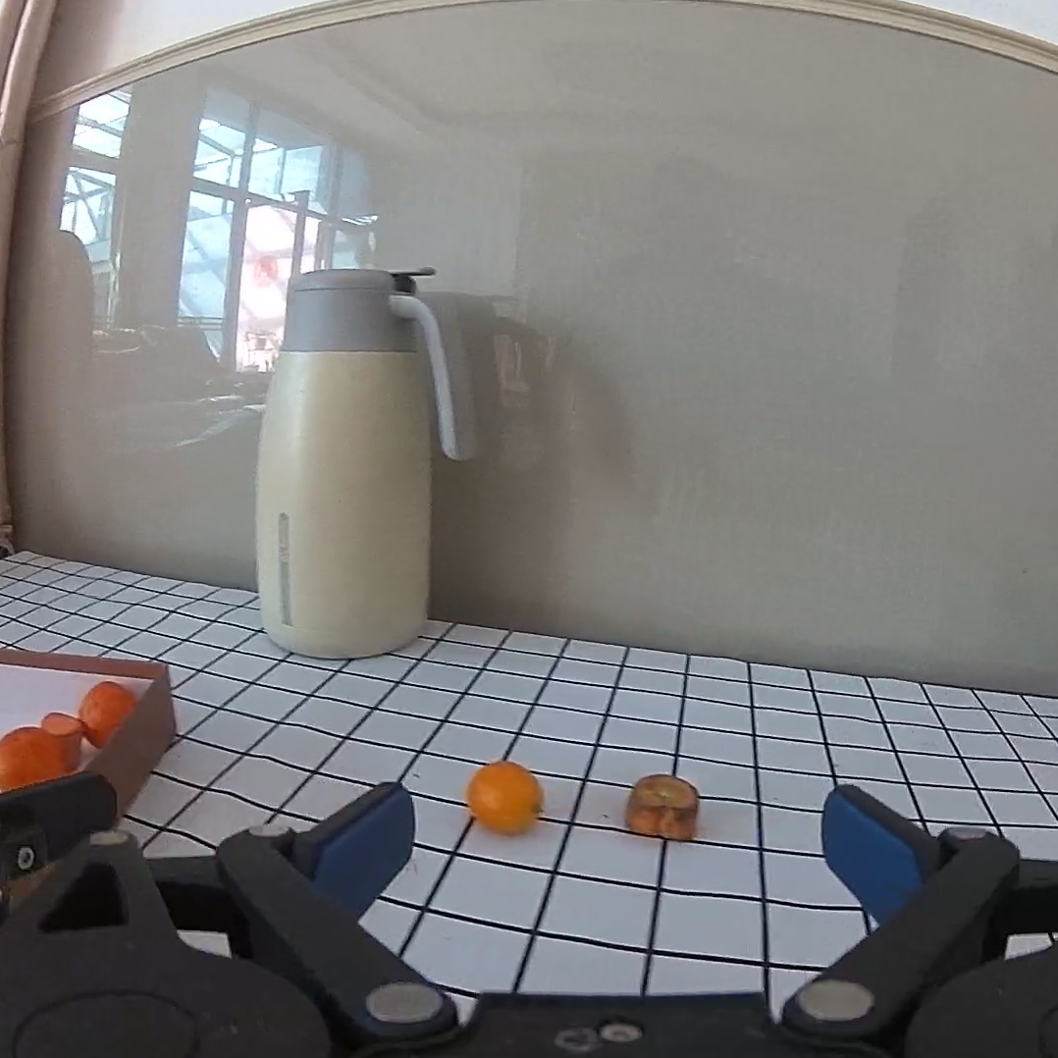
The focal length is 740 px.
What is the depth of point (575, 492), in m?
0.572
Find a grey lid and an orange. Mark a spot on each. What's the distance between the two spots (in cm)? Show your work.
Grey lid: pixel (337, 310), depth: about 42.5 cm
Orange: pixel (501, 793), depth: about 32.6 cm
Gap in the image plane: about 31.1 cm
Depth gap = 42.5 - 32.6 = 9.9 cm
Distance = sqrt(gap in the image plane^2 + depth gap^2) = sqrt(31.1^2 + 9.9^2) = 32.6 cm
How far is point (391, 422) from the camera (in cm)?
46.2
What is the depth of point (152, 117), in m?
0.504
